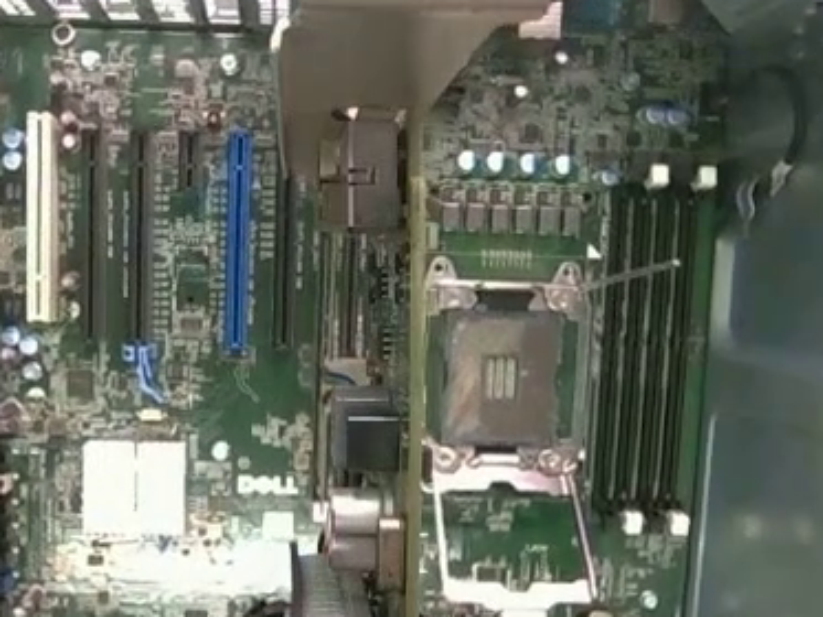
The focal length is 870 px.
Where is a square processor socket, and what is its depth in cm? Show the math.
Position in the image: (499, 402)
Endpoints: (497, 449), (504, 313)
Span in pixels = √((504 − 497)² + (449 − 313)²) = 136 px
Physical span ≈ 5.9 cm
Depth = focal length × physical span ÷ span in pixels = 870 × 5.9 ÷ 136 = 37.7 cm
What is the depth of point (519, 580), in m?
0.39
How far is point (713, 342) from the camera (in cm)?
37.5
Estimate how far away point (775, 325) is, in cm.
33.0
